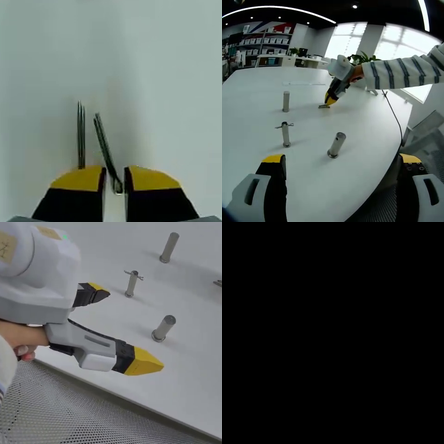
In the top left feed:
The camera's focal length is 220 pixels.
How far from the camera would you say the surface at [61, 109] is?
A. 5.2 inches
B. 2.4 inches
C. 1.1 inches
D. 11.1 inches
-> A
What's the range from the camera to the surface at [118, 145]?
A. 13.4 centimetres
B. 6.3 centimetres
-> A
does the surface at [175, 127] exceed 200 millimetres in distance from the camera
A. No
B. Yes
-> A
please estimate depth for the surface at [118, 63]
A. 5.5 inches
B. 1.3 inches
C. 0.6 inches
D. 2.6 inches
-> A
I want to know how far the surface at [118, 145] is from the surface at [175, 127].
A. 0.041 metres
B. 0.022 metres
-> A
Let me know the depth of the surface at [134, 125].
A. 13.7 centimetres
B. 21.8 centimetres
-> A
